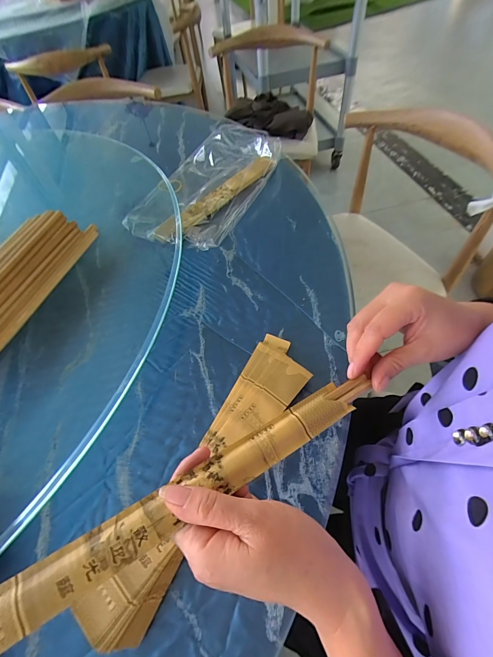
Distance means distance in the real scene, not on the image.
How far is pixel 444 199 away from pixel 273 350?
1782 millimetres

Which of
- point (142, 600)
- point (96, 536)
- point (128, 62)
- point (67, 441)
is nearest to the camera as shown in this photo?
point (96, 536)

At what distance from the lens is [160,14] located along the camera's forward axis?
199.7 centimetres

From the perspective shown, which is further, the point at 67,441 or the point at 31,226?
the point at 31,226

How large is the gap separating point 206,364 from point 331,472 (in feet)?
0.555

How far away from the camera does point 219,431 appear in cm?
28.8

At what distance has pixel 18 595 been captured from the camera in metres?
0.164

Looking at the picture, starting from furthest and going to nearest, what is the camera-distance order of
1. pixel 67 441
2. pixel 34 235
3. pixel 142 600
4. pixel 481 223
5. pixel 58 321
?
1. pixel 481 223
2. pixel 34 235
3. pixel 58 321
4. pixel 67 441
5. pixel 142 600

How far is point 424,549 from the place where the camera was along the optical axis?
8.87 inches

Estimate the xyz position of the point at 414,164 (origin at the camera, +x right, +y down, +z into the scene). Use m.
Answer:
(1.004, -0.979, 1.817)

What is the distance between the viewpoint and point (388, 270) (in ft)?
2.639

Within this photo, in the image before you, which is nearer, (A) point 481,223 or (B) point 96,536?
(B) point 96,536

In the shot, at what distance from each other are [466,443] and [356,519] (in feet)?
0.755

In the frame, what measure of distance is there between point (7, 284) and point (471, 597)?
1.652ft

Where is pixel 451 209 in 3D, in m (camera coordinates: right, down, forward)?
(1.044, -0.604, 1.546)

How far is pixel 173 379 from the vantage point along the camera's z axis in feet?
1.128

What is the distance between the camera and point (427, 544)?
0.727 feet

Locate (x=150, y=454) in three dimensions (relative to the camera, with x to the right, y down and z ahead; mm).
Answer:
(-95, 124, 299)

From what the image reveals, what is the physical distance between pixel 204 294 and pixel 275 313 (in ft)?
0.332

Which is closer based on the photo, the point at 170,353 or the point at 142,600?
the point at 142,600

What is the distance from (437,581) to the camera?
0.660 ft

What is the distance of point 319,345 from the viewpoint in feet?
1.145

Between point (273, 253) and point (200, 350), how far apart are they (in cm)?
18.1
